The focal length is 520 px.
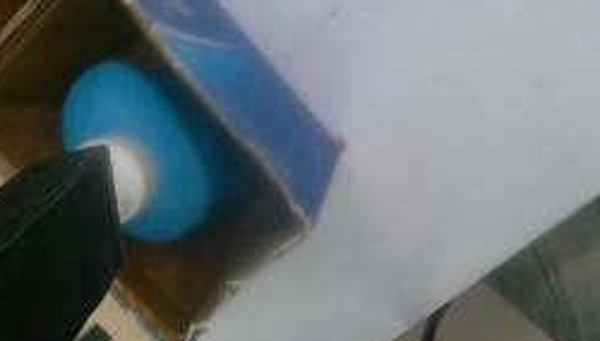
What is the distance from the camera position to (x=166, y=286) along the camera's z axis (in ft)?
0.89

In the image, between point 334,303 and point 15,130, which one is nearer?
point 15,130

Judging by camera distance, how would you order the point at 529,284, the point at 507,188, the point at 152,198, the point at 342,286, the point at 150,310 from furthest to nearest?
the point at 529,284, the point at 342,286, the point at 507,188, the point at 150,310, the point at 152,198

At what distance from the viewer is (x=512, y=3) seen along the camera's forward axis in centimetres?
33.8

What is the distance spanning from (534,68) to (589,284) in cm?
24.9

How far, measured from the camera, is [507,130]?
359mm

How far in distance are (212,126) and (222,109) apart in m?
0.03

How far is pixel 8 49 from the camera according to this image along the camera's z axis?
0.750 ft

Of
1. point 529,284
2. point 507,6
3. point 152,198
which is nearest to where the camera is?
point 152,198

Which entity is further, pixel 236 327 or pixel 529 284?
pixel 529 284

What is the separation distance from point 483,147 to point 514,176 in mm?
31

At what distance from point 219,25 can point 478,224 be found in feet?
0.75

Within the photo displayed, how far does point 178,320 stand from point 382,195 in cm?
18.1

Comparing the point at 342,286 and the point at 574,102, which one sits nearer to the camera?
the point at 574,102

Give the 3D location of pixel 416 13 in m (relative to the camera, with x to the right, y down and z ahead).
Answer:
(0.079, -0.107, 0.347)

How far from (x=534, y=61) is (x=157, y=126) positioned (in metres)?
0.26

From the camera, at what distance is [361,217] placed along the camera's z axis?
387 millimetres

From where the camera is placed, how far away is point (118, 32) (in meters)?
0.32

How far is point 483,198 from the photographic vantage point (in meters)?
0.37

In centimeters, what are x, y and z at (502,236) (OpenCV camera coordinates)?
(14.9, 4.8, 37.8)

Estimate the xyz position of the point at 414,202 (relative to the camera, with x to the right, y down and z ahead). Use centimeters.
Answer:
(8.4, 2.4, 38.0)

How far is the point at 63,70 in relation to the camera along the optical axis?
0.29m

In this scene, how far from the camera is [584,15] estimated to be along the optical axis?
0.33 meters
